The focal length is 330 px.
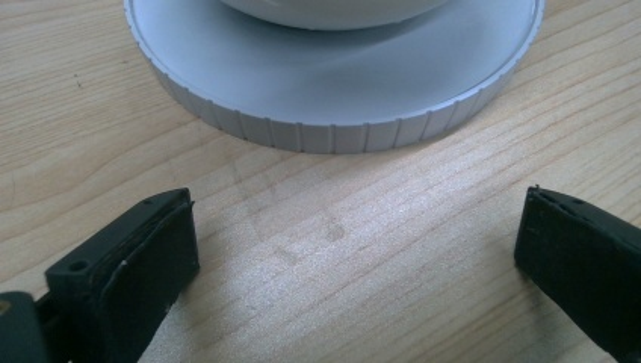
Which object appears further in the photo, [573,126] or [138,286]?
[573,126]

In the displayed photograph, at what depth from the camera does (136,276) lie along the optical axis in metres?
0.063

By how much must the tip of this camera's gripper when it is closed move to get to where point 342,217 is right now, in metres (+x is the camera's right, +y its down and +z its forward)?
(-0.004, 0.004, -0.012)

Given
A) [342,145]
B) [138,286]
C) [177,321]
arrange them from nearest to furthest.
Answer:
[138,286] → [177,321] → [342,145]

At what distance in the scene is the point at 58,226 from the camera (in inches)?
3.97

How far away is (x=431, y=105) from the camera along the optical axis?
0.103m

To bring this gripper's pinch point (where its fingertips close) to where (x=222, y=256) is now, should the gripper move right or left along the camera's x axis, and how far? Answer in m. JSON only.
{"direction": "left", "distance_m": 0.039}

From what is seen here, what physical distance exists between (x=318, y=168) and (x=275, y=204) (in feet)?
0.061

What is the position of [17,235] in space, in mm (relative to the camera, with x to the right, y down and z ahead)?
(-92, 17, 100)

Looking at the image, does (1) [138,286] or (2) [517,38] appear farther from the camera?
(2) [517,38]

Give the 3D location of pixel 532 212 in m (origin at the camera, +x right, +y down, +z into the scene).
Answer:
(0.048, 0.007, 0.073)

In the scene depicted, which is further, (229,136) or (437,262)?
(229,136)

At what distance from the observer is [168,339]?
3.33 inches

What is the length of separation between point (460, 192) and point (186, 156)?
0.301 ft

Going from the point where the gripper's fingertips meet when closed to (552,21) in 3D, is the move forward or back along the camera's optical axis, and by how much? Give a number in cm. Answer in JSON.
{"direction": "forward", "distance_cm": 2.9}

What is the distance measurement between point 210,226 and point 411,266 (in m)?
0.061

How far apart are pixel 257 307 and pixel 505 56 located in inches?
4.55

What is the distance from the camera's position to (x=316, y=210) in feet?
0.332

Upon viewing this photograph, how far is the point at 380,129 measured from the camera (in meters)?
0.103

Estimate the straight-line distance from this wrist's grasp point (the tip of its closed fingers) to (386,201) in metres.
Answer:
0.014

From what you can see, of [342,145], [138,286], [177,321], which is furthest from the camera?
[342,145]

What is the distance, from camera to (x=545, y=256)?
0.072m

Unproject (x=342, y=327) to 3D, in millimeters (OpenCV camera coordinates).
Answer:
(6, 39, 87)

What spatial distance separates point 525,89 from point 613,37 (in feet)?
0.180

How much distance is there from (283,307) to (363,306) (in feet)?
0.072

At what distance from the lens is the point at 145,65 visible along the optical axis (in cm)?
13.1

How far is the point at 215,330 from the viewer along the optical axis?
87 mm
